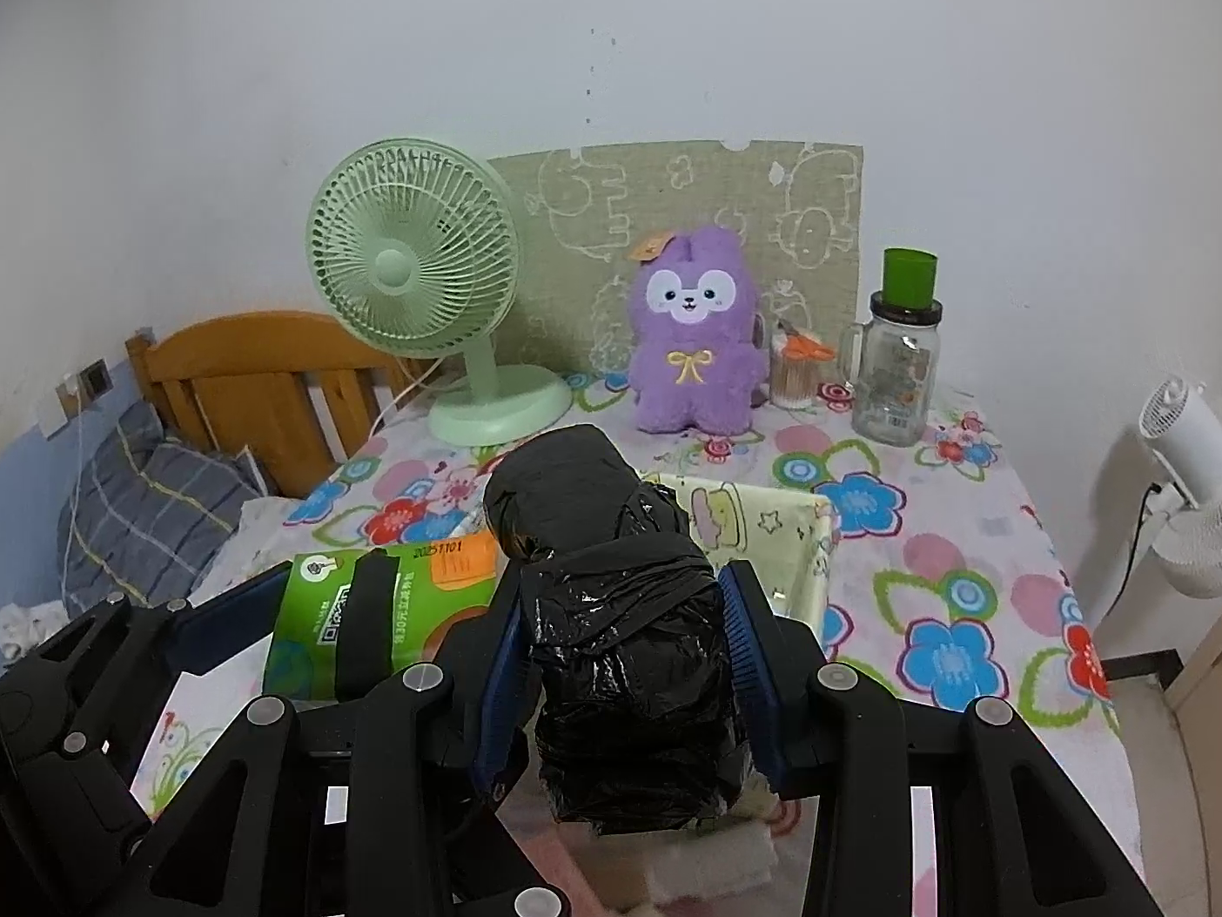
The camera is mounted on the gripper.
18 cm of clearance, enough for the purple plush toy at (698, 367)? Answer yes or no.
yes
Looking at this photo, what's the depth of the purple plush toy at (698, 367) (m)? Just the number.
0.51
